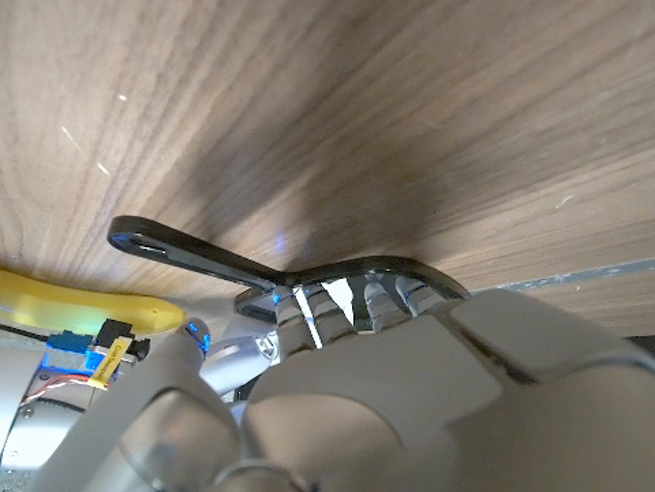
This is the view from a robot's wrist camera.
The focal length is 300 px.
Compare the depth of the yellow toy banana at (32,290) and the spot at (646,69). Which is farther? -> The yellow toy banana at (32,290).
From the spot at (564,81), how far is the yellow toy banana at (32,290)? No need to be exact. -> Approx. 0.27 m.
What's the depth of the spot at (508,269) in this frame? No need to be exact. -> Approx. 0.14 m.
